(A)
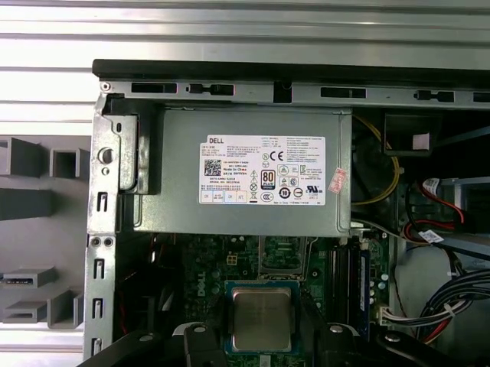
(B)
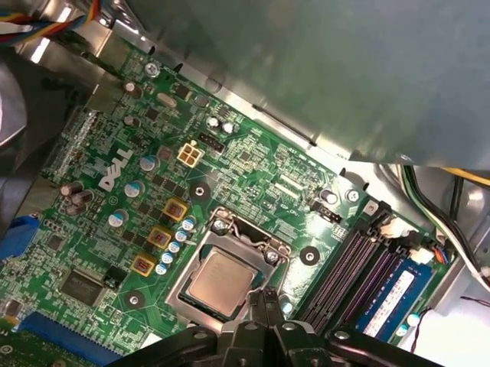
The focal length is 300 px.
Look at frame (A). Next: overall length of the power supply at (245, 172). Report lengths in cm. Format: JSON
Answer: {"result_cm": 12}
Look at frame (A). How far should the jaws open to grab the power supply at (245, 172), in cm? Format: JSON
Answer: {"result_cm": 8}
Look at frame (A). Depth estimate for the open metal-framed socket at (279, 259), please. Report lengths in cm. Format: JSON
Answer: {"result_cm": 33}
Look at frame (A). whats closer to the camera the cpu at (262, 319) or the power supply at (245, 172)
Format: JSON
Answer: {"result": "cpu"}
